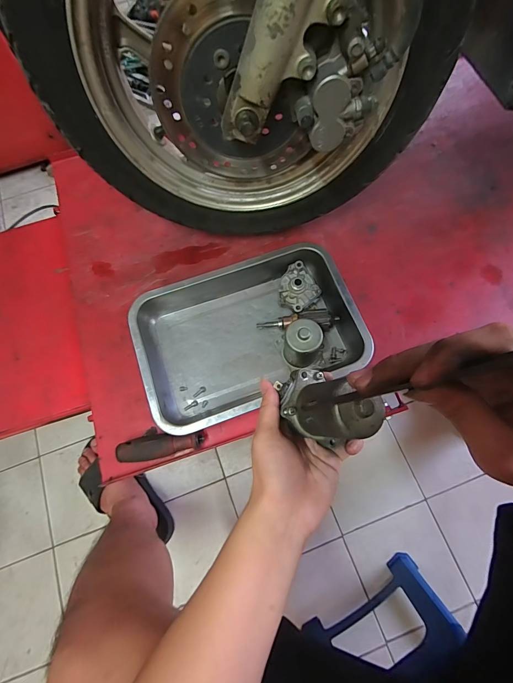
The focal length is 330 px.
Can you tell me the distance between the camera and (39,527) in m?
0.731

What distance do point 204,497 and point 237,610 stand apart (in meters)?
0.518

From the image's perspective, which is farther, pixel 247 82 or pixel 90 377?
pixel 90 377

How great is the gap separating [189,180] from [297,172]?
15.2 cm

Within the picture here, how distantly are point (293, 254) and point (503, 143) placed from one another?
0.449 m

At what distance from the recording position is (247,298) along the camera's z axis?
51.5cm

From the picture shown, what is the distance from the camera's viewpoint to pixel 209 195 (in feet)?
1.552

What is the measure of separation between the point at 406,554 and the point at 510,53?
82.4 centimetres

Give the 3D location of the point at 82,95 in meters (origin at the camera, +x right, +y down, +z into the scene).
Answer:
(-0.181, -0.256, 0.339)

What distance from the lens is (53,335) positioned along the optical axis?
513 mm

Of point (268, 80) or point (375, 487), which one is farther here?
point (375, 487)

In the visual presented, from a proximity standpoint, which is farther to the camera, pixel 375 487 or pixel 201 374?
pixel 375 487

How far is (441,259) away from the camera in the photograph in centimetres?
52.8

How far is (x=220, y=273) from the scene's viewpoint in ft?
1.659

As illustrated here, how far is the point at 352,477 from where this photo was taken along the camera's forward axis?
738mm

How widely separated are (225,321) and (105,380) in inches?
7.89

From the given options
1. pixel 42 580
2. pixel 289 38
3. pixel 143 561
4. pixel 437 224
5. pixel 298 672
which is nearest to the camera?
pixel 289 38

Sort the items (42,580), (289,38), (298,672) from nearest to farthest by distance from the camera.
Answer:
(289,38), (298,672), (42,580)

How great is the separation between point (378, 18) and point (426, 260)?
32.1cm

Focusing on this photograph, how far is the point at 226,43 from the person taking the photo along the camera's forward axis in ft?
0.961

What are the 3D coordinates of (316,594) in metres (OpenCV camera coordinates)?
(0.123, 0.516, 0.664)

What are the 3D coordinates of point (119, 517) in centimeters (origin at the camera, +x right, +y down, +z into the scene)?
(-24.5, 31.4, 58.2)

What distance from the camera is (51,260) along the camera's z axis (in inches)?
21.88
